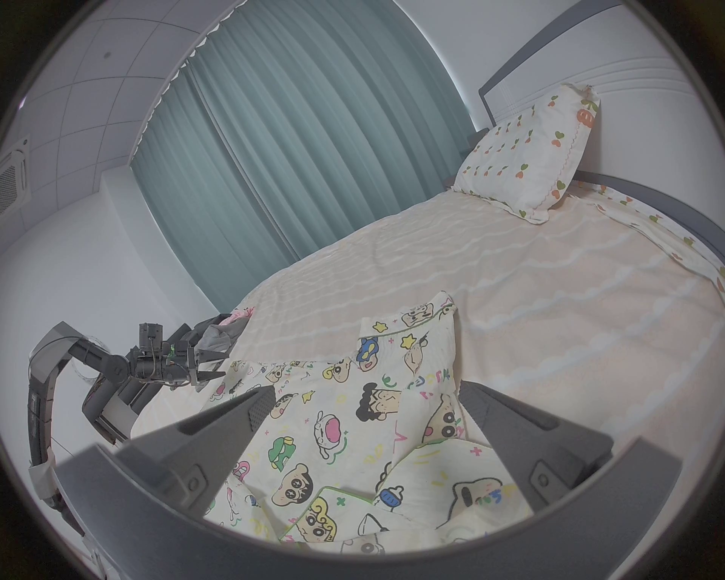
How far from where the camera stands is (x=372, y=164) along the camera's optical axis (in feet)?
3.99

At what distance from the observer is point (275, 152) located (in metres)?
1.23

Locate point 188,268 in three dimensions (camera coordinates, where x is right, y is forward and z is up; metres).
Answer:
(-2.208, 1.967, 0.282)

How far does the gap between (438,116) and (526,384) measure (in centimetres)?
155.1

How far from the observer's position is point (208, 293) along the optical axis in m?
2.14

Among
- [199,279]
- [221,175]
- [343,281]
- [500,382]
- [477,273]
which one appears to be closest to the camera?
[500,382]

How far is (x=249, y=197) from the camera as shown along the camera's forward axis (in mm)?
1434

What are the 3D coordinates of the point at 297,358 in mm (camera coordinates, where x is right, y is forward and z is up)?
(-124, 355, -131)

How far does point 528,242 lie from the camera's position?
0.28 meters

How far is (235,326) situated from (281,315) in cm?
26.2

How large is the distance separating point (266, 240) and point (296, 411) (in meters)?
1.70

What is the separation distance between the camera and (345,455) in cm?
16.2

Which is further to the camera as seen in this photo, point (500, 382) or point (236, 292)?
point (236, 292)

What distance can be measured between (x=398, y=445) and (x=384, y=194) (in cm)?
144.8

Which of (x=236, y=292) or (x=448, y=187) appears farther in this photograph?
(x=236, y=292)

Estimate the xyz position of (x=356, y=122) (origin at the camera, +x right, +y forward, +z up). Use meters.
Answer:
(-0.039, 1.071, 1.135)

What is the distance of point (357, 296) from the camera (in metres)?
0.45

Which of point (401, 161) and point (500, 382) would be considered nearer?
point (500, 382)

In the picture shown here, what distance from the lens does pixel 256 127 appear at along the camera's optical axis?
112.6 cm

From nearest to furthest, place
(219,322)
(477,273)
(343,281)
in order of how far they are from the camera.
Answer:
1. (477,273)
2. (343,281)
3. (219,322)

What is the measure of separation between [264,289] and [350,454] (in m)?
1.24

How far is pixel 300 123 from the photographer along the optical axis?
3.614ft

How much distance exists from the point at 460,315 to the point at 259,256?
1.90m
